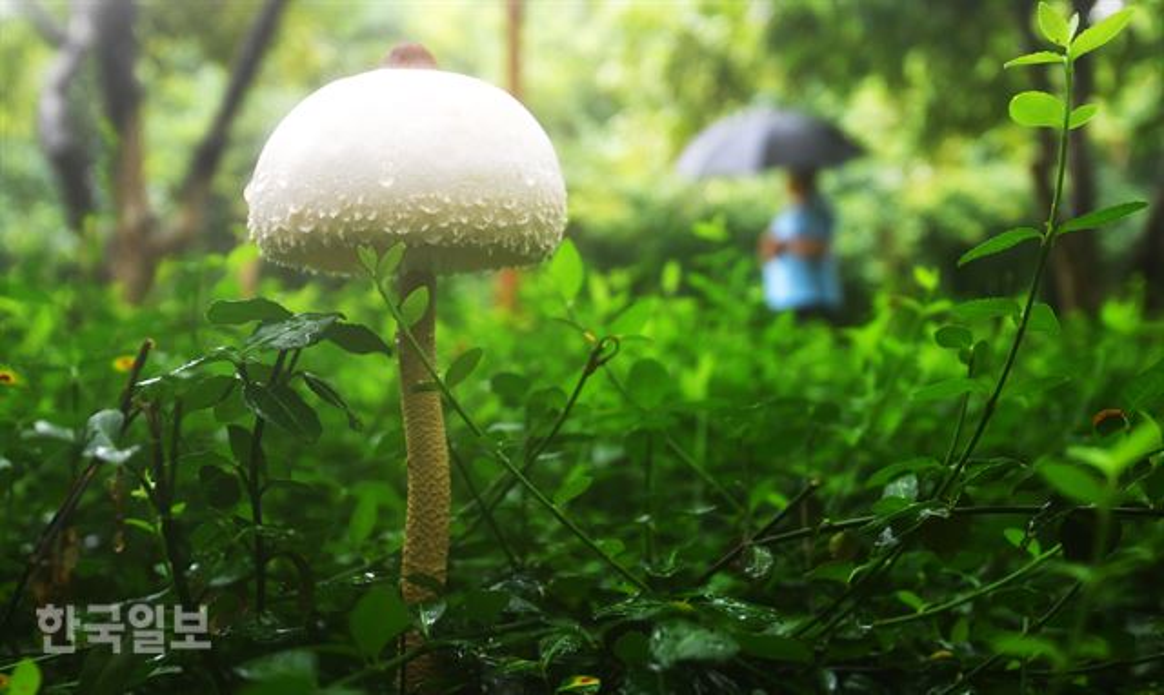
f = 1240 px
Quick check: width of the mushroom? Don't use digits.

Ten centimetres

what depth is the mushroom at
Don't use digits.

Thirty-eight centimetres

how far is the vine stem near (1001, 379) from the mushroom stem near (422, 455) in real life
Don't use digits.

Nineteen centimetres

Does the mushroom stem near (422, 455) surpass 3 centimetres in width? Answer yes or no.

No

